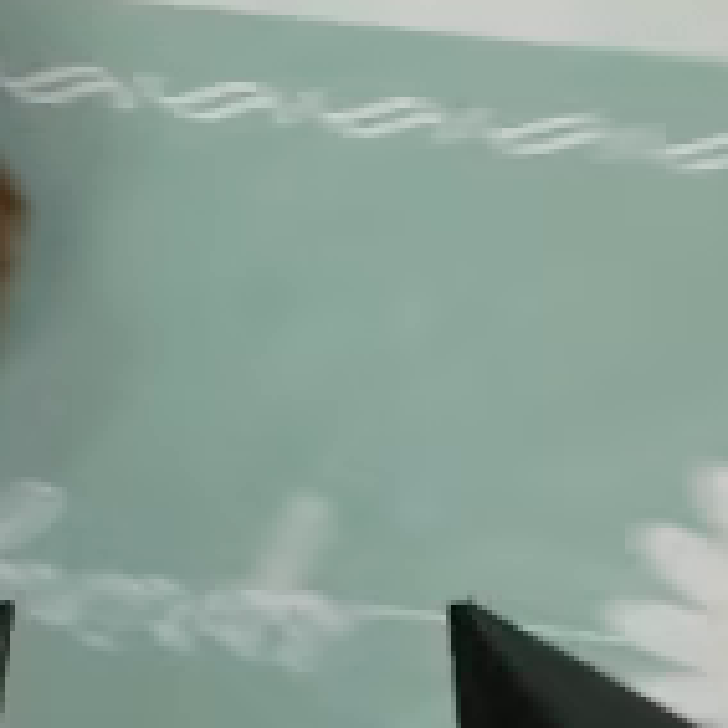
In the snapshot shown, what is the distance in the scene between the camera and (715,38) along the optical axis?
0.269 m

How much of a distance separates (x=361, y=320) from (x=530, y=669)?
4.89 inches

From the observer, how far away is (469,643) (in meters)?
0.187

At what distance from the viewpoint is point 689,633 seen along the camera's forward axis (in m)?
0.294

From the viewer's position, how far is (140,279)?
27.4cm

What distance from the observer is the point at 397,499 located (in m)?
0.287

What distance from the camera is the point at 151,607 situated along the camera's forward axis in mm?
293

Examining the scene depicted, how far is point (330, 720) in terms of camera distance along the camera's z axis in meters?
0.300

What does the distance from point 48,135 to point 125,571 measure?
0.109 m

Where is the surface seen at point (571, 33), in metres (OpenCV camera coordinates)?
(0.045, -0.072, 0.267)

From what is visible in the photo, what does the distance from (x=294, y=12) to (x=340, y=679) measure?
162mm

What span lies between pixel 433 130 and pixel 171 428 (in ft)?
0.304

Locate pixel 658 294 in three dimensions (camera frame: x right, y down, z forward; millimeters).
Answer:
(66, -16, 279)

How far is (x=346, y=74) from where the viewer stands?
0.265 m

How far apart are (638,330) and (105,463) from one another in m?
0.130

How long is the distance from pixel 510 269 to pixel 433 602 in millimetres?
84

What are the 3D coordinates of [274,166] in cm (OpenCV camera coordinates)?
(-2.1, -4.5, 26.9)

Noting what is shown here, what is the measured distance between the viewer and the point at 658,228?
0.906ft
